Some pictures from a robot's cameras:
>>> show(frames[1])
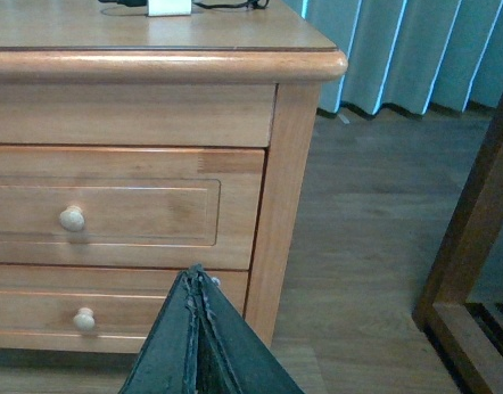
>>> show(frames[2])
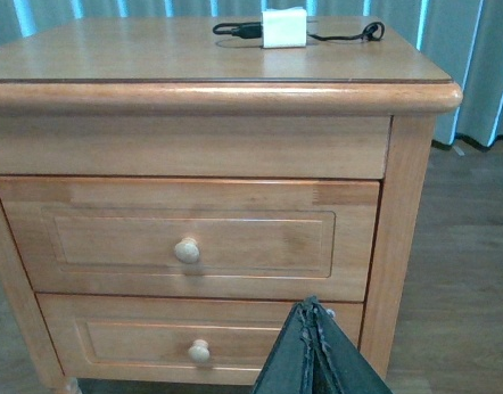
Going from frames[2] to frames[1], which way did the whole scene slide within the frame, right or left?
left
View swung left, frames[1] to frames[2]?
yes
